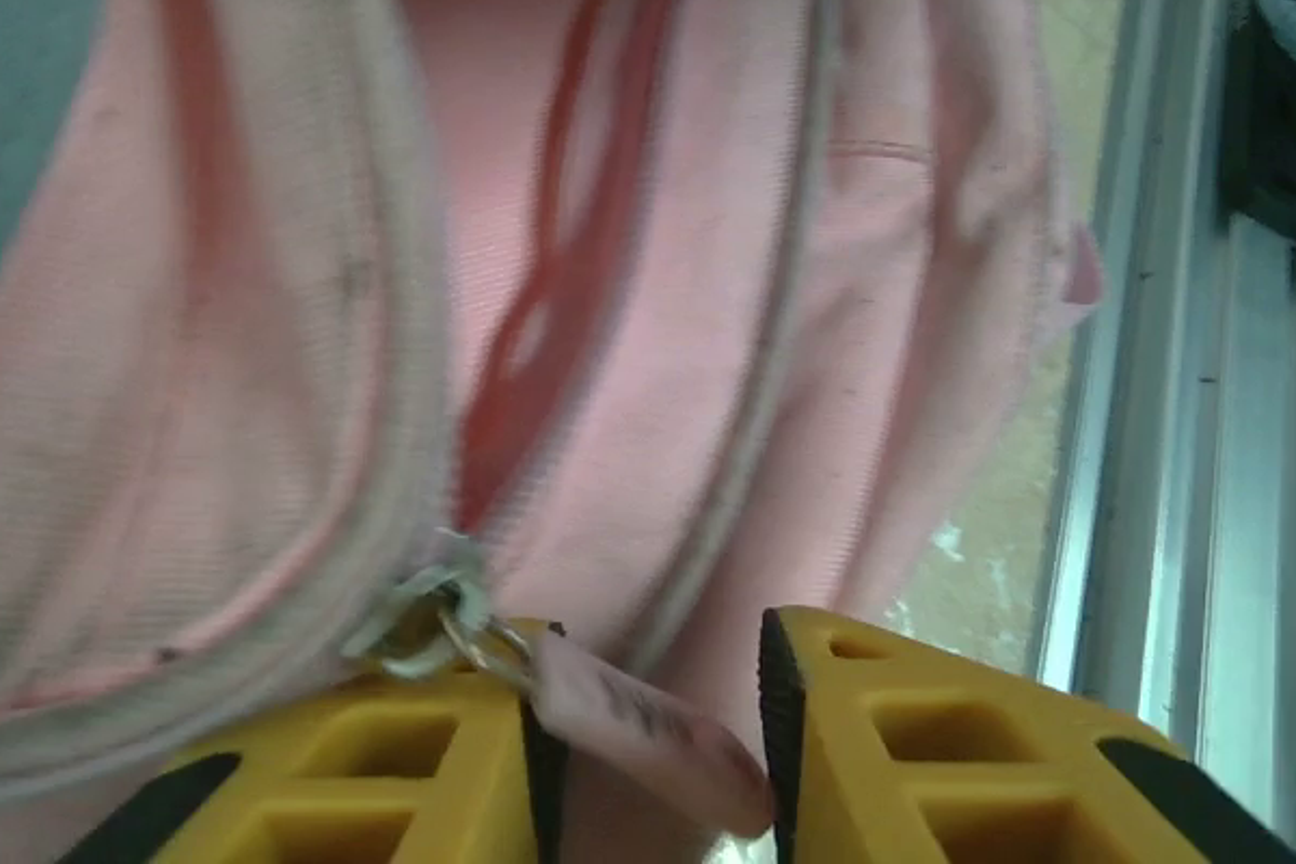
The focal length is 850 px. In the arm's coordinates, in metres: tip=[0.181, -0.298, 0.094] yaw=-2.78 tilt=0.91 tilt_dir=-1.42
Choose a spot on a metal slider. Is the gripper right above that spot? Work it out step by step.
Metal slider: at (433, 616)
Going straight down, the gripper lands at: (627, 655)
Error right in the image ≈ -0.026 m
Error up in the image ≈ 0.000 m
Image right, in the arm's axes = (cos(yaw), sin(yaw)) = (cos(-2.78), sin(-2.78)) = (-0.935, -0.354)
Image up, in the arm's axes = (-sin(yaw), cos(yaw)) = (0.354, -0.935)
Move = error right × image right + error up × image up = -0.026 × (-0.935, -0.354) + 0.000 × (0.354, -0.935) = (0.024, 0.009) m
Goal = tip + move = (0.181, -0.298) + (0.024, 0.009) = (0.205, -0.289) m
Length of the move = √(0.024² + 0.009²) = 0.026 m
Lined up (within 0.02 m)? 0.026 ≥ 0.02, so no
